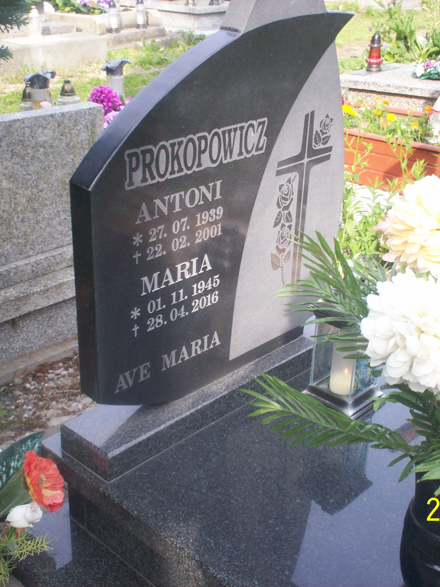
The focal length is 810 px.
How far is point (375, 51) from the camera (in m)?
5.534
